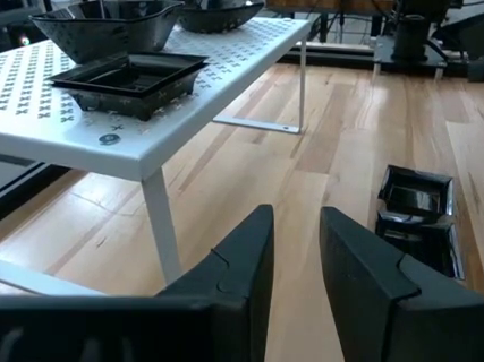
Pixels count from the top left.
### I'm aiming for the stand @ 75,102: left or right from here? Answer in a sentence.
To grasp the stand @ 75,102, the jaws have to slide left.

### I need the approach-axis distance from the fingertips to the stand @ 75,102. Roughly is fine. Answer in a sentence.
Moving straight along its axis, the tool tip reaches the level of the stand @ 75,102 after 0.11m.

